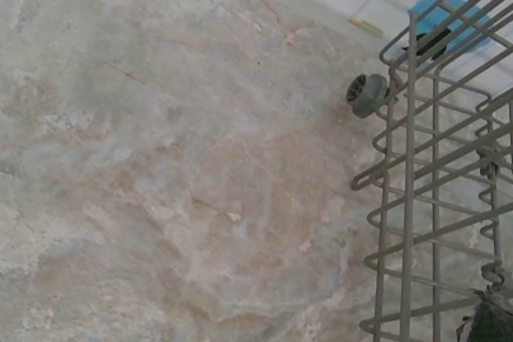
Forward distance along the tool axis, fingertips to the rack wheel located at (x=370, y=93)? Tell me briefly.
Estimated 286 mm.
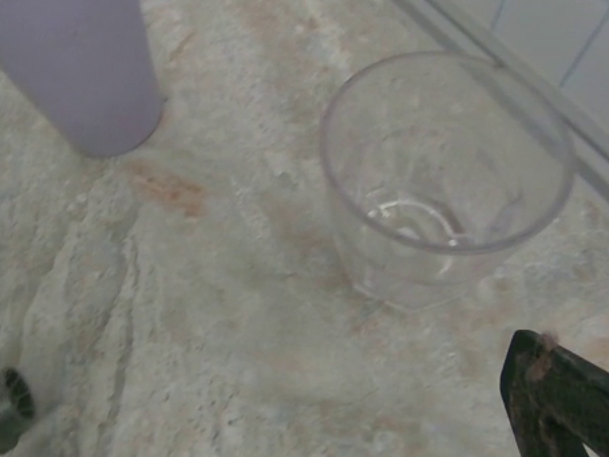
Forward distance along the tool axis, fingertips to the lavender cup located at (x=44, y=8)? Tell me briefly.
Estimated 135 mm.
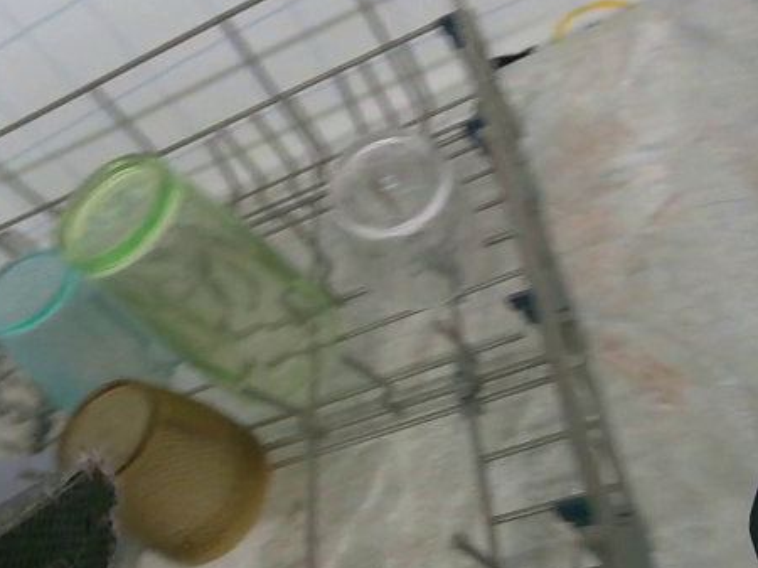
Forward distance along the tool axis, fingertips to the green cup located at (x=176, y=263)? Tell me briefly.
Estimated 179 mm.
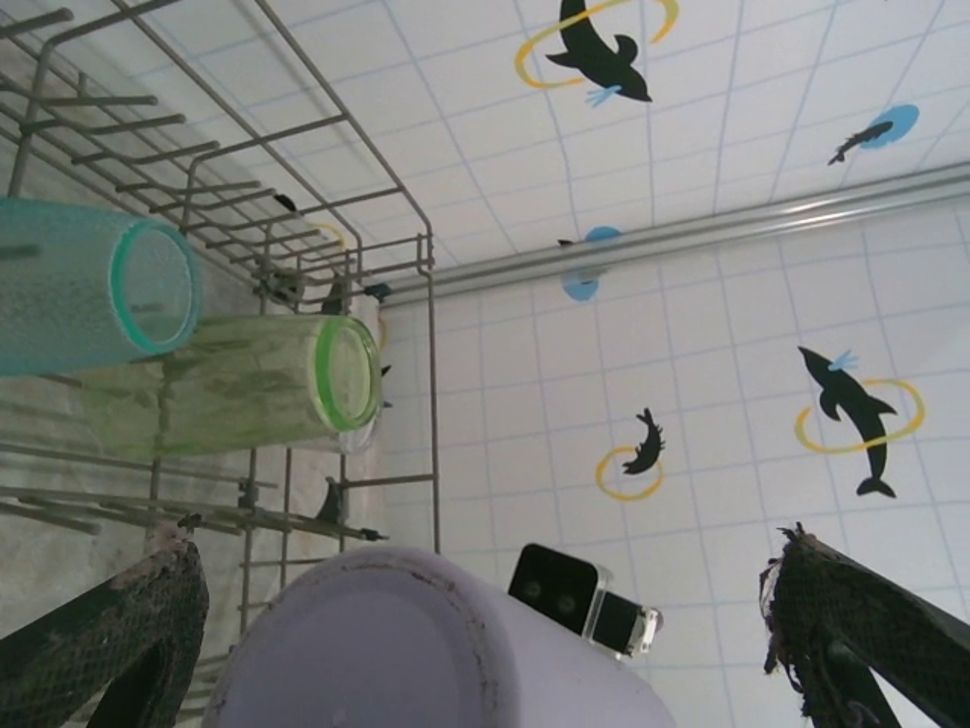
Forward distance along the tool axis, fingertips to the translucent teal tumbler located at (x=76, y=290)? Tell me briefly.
Estimated 132 mm.
